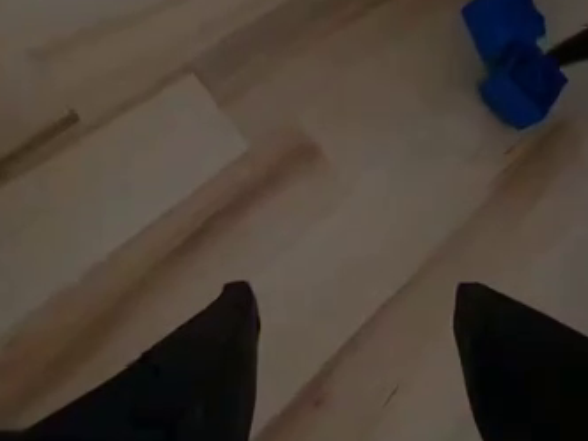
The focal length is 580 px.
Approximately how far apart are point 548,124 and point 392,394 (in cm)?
17.6

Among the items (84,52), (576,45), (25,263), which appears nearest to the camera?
(25,263)

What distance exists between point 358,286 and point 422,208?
5.2cm

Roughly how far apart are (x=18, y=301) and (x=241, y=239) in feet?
0.288

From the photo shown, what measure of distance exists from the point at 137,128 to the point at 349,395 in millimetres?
145

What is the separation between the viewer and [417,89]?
0.290m

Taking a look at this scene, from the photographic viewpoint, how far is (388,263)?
267 millimetres

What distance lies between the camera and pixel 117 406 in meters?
0.061

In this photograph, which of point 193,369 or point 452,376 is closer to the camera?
point 193,369

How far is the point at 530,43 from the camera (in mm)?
295

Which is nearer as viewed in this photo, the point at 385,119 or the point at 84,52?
the point at 84,52

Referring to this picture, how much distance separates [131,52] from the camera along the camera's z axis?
0.242 meters

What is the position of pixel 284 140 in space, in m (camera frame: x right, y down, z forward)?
(-0.004, -0.036, 0.260)

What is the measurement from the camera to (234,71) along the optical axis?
25.7 cm

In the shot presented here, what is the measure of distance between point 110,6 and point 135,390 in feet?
0.714

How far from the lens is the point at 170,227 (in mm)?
236

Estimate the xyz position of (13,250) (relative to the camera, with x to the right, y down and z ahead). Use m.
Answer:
(-0.103, 0.011, 0.214)

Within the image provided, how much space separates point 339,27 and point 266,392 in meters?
0.174

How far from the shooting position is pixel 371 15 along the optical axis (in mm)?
288

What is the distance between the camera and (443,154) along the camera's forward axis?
0.948ft

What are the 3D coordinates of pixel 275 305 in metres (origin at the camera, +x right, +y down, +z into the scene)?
(-0.008, 0.036, 0.245)

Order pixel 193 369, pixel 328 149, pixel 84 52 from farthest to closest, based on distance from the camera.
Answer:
pixel 328 149 → pixel 84 52 → pixel 193 369

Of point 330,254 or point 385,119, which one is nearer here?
point 330,254
